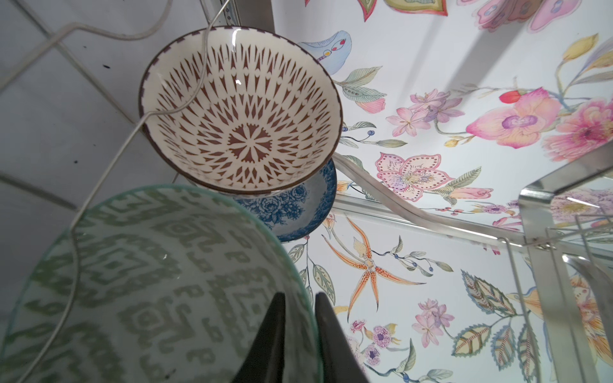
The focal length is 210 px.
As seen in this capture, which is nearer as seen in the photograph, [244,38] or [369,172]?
[244,38]

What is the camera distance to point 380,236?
0.557 m

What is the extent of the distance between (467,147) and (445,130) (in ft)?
0.176

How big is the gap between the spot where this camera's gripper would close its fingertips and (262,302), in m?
0.024

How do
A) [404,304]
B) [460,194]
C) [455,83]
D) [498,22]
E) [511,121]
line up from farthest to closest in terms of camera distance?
[404,304], [460,194], [511,121], [455,83], [498,22]

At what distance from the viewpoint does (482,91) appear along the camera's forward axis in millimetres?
273

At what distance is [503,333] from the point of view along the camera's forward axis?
458mm

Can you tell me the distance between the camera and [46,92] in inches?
3.82

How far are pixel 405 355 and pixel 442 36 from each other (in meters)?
0.540

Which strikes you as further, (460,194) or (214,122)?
(460,194)

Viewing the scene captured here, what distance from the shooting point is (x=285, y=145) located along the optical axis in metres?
0.167

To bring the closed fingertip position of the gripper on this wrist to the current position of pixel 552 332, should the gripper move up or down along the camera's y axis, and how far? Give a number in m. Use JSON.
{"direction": "down", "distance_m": 0.064}

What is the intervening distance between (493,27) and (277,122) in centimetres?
24.2

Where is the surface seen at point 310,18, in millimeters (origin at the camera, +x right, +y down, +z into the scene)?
(14, -179, 249)

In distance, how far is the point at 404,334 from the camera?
46.5cm

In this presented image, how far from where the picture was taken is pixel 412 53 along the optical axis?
0.843 ft

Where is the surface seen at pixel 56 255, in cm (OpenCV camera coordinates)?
(-9.8, 2.8, 8.7)

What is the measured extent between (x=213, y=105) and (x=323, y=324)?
5.92 inches

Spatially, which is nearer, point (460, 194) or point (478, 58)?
point (478, 58)

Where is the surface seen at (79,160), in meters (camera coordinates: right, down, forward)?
(-0.117, -0.011, 0.114)

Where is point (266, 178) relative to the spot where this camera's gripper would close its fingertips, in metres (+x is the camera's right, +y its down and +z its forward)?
(-0.022, -0.053, 0.059)

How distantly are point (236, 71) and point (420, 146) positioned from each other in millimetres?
339

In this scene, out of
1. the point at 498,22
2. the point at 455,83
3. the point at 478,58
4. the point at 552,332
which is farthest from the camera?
the point at 455,83

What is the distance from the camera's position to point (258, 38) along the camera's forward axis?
151mm

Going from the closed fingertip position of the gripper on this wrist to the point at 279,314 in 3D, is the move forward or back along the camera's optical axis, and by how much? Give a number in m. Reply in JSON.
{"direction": "back", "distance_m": 0.017}

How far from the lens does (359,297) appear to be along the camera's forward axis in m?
0.499

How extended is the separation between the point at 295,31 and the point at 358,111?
14.7cm
